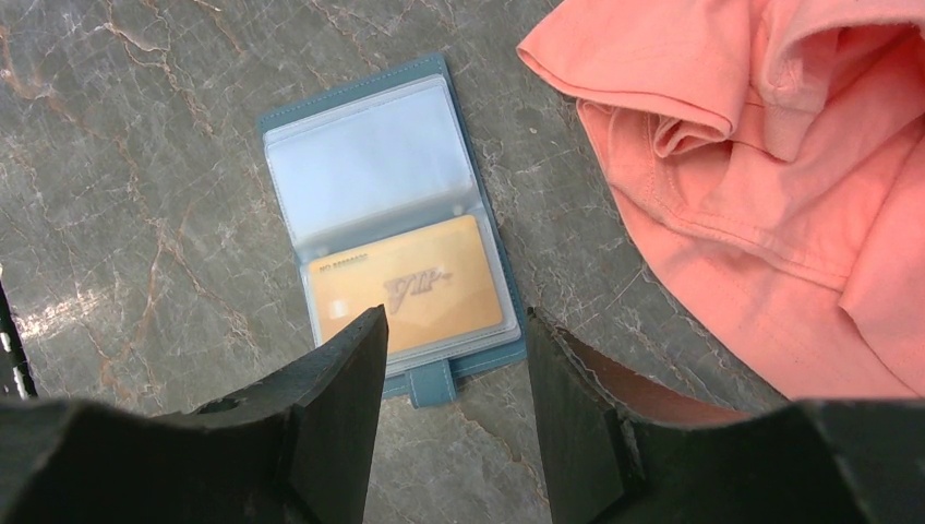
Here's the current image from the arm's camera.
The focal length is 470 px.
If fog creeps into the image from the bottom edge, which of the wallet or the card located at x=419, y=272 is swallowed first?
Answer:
The card
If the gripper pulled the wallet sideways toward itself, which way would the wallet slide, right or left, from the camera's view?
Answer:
Right
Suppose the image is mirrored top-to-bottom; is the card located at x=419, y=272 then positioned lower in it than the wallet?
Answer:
No
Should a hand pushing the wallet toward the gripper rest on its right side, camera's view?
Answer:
No
